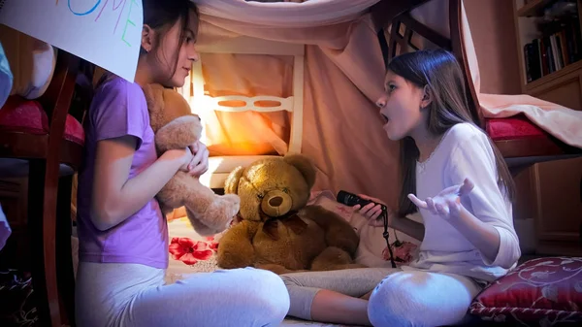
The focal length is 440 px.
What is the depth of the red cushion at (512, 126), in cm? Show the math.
Endpoints: (488, 134), (544, 130)
Real size ~ 12.4 cm
Size in the image = sqrt((544 - 488)**2 + (134 - 130)**2) = 56 px
Depth = focal length * real size / size in the image = 440 * 12.4 / 56 = 97.4 cm
